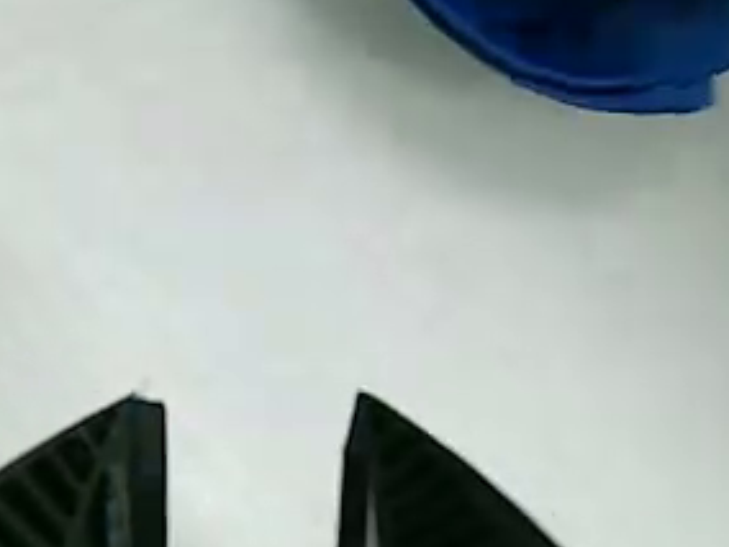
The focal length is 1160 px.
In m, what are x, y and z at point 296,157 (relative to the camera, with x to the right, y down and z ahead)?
(-0.014, -0.023, 0.234)

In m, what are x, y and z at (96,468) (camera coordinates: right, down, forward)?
(-0.027, 0.020, 0.116)

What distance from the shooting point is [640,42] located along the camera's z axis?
8.63 inches

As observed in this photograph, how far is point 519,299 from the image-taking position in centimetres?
24.1

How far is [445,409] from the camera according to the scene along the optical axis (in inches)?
9.73

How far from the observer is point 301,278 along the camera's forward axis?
0.789 ft

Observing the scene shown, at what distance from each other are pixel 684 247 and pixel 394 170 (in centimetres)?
5.9

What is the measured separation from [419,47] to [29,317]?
3.94 inches

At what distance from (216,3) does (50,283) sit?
0.227ft

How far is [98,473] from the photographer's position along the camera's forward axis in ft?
0.380

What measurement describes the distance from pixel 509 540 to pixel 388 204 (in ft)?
0.442

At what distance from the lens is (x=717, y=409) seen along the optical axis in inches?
9.71

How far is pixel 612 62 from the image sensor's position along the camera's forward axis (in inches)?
8.65

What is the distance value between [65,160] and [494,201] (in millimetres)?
88

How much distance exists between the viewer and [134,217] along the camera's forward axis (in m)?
0.239

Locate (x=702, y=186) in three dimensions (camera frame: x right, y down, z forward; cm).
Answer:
(6.5, -1.7, 23.5)

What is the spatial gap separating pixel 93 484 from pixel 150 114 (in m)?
0.132

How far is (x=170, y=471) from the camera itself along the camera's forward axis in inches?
9.95
